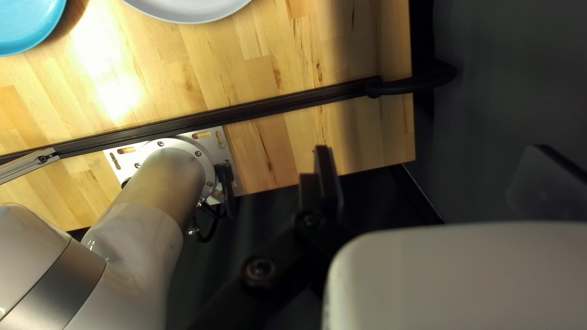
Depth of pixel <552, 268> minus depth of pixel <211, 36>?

-0.359 metres.

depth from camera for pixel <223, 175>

0.513 metres.

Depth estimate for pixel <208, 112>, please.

0.475 metres.

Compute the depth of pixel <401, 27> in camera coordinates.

0.426 metres.

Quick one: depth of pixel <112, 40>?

0.424 metres.

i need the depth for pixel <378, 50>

0.440 metres.

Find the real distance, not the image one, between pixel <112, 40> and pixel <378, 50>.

0.352 metres.

